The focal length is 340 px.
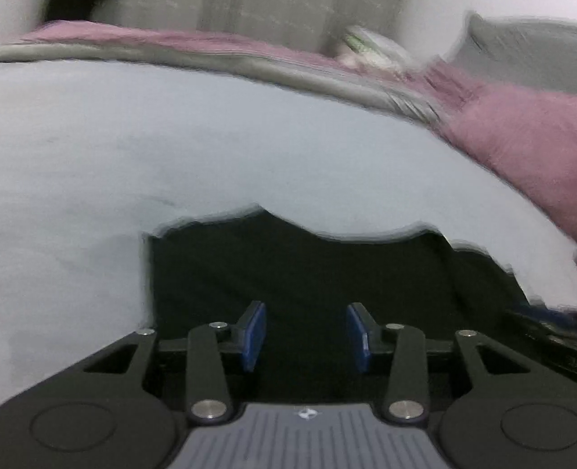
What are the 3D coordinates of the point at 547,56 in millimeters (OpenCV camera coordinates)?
(985, -689, 855)

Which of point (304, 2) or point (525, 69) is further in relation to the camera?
point (304, 2)

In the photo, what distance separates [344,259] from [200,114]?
1.287 ft

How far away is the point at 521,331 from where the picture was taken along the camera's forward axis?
0.726 ft

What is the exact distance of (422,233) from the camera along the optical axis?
0.338 m

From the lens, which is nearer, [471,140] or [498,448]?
[498,448]

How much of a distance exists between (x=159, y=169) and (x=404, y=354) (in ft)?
1.086

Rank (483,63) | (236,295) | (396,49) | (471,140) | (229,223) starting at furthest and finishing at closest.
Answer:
(396,49) → (483,63) → (471,140) → (229,223) → (236,295)

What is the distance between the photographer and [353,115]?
841 mm

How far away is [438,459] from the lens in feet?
0.141

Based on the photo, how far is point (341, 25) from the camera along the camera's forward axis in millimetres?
2140

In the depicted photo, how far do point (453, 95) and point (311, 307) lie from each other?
1333mm

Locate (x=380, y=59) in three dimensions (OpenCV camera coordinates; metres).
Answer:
(0.347, -0.675, 1.124)

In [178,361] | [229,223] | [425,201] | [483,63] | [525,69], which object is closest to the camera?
[178,361]

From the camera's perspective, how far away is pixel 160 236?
25.1 cm

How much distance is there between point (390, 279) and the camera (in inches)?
10.72

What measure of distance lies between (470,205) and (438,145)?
0.419 m

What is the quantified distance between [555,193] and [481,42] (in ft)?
3.732

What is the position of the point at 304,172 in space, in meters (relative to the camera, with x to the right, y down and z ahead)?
(0.020, -0.081, 0.430)

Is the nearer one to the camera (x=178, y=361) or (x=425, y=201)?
(x=178, y=361)

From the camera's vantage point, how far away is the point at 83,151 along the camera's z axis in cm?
33.6

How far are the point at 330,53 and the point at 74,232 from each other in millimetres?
2486

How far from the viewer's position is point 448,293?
269 millimetres
